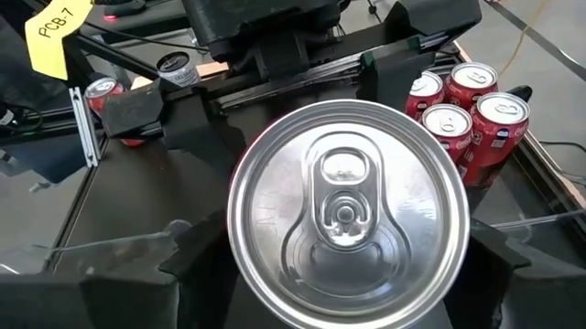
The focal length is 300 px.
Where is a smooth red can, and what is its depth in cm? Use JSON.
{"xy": [499, 112], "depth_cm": 34.9}
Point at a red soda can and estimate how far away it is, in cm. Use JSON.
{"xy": [104, 87], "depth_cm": 53.2}
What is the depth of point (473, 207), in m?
0.42
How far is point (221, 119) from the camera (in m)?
0.16
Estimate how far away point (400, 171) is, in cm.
7.9
